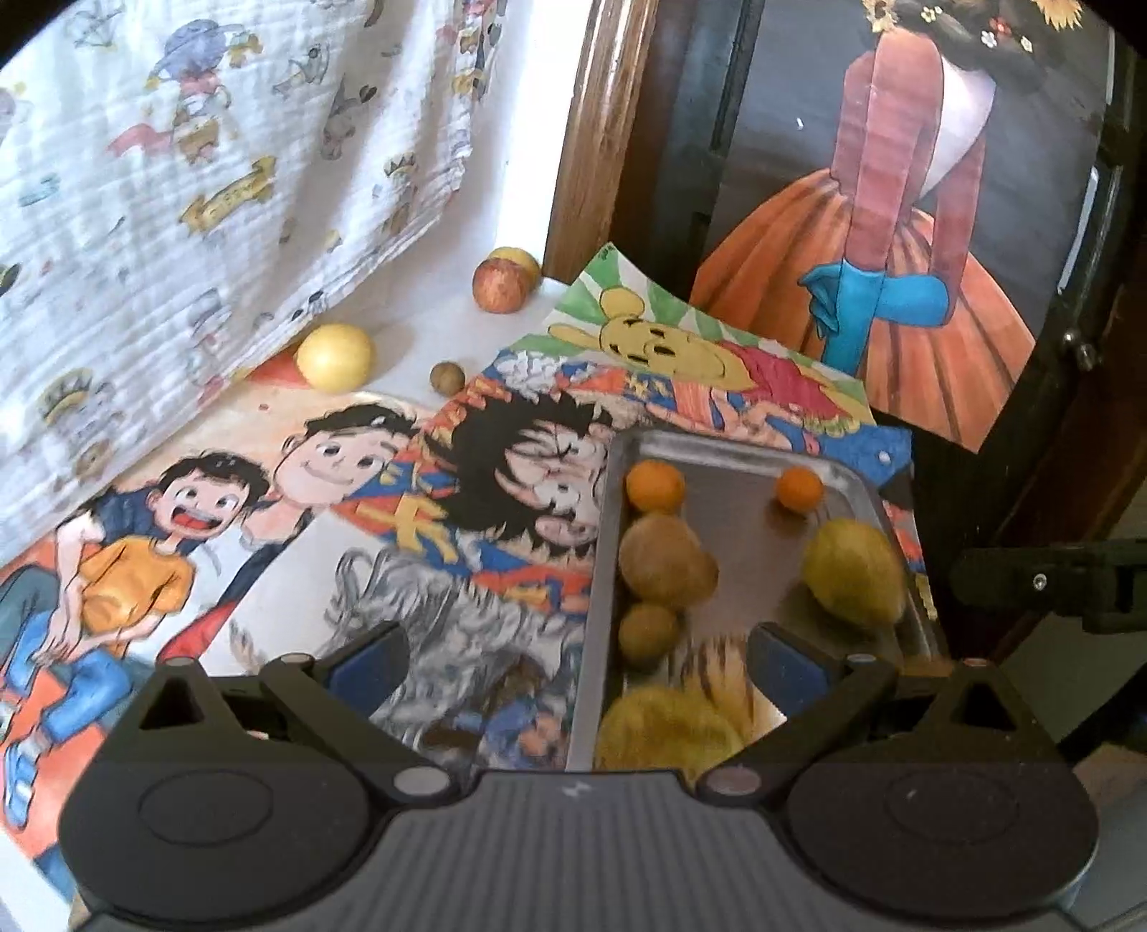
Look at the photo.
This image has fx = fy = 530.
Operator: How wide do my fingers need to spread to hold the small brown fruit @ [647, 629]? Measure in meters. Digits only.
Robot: 0.030
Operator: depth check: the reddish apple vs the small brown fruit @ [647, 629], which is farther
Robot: reddish apple
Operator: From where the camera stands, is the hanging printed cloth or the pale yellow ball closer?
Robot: hanging printed cloth
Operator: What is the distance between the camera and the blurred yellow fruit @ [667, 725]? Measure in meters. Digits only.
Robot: 0.164
